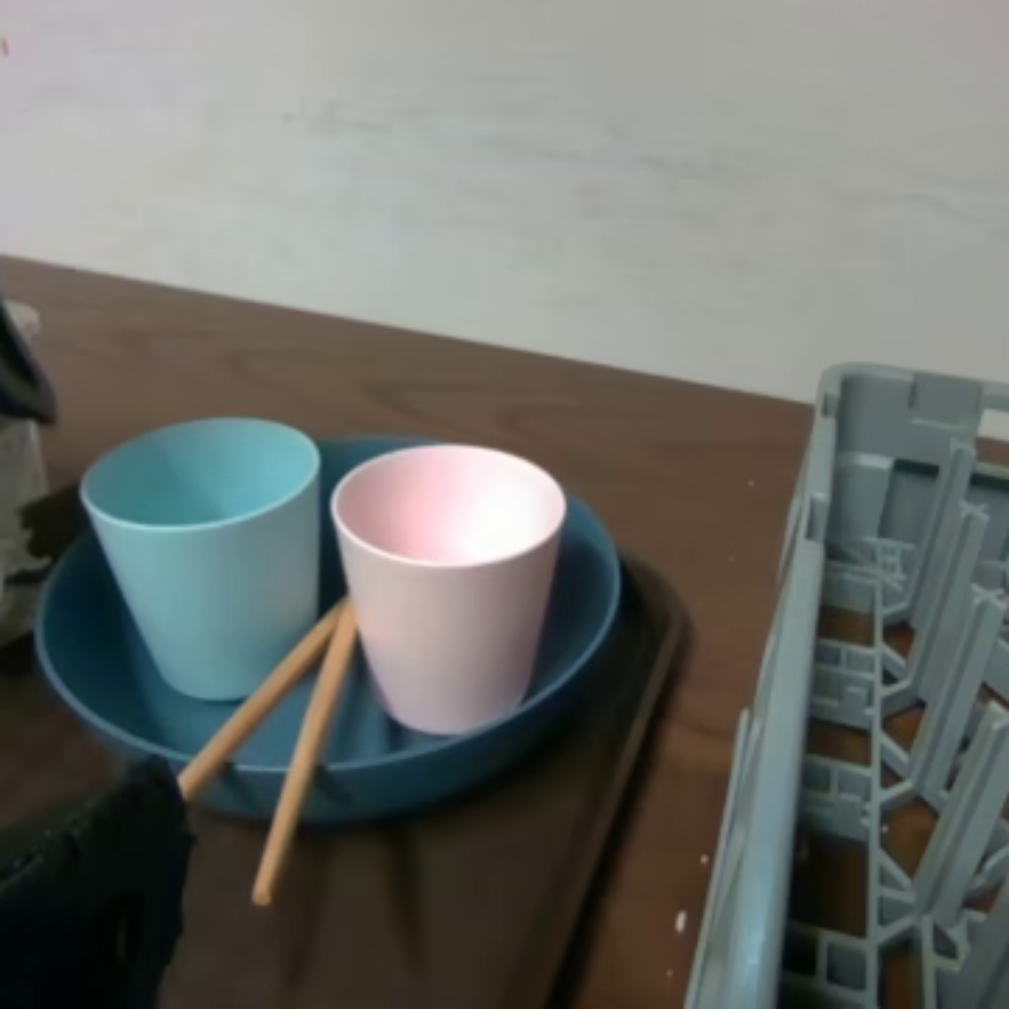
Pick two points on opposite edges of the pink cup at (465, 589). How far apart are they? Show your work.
Real size ≈ 6.2 cm
Opposite edges: (348, 589), (547, 589)
Size in the image = 547 - 348 = 199 px
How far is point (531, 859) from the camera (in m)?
0.28
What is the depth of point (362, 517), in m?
0.30
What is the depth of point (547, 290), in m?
0.62
